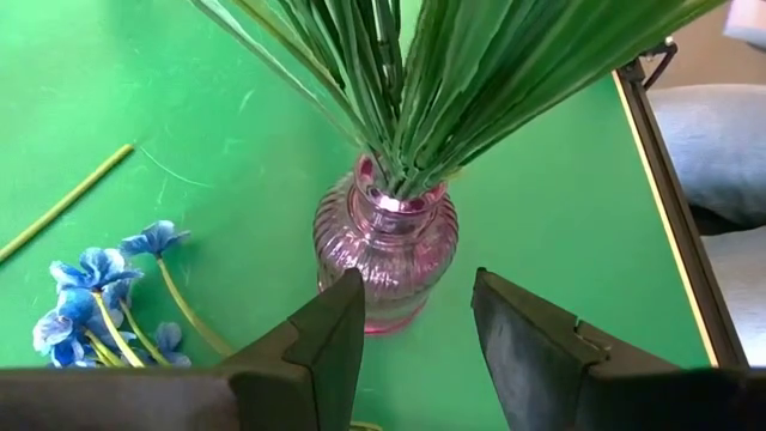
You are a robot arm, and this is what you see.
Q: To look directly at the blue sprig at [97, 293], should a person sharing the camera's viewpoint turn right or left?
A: Left
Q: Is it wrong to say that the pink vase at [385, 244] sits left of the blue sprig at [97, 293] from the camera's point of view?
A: Yes
